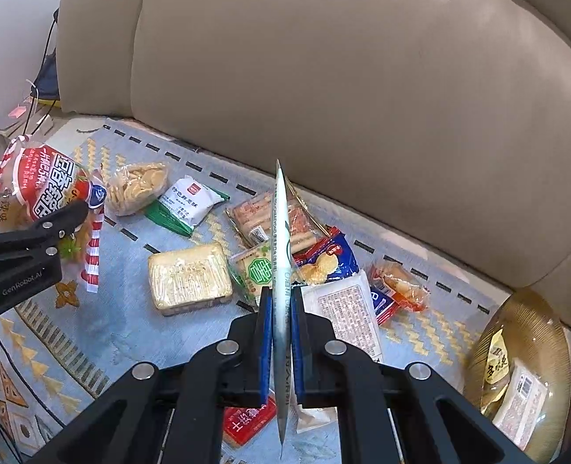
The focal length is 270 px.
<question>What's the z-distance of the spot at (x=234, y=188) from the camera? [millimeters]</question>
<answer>Around 351 mm</answer>
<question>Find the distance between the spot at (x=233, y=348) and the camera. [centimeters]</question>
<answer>Around 7.9 cm</answer>
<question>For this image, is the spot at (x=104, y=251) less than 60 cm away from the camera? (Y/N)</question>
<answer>Y</answer>
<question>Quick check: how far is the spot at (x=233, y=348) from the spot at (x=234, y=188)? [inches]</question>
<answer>Around 11.5 in</answer>
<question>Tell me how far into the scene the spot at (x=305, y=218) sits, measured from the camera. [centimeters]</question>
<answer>Around 30.1 cm</answer>
